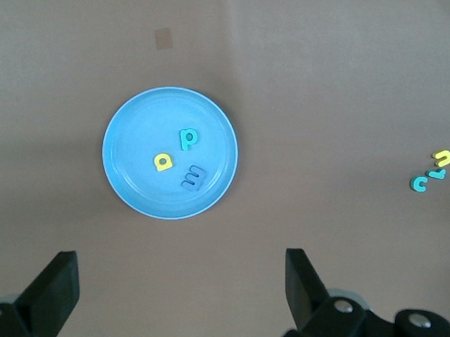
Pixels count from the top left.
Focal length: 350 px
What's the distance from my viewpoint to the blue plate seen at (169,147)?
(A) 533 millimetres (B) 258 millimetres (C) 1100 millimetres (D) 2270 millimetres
A

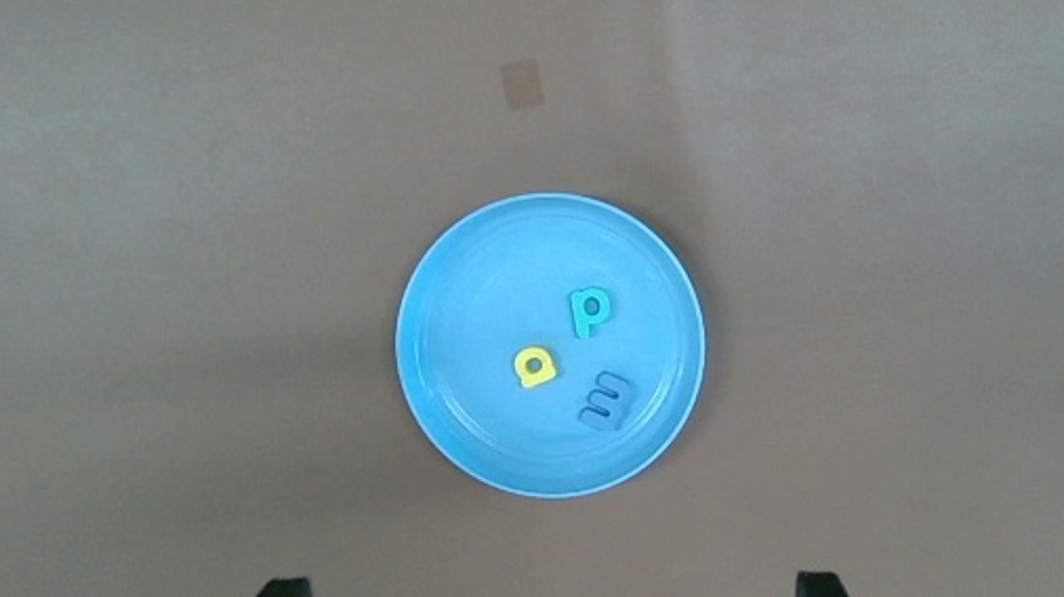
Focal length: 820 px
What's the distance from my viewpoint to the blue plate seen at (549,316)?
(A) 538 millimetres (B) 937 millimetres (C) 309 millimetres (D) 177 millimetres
A

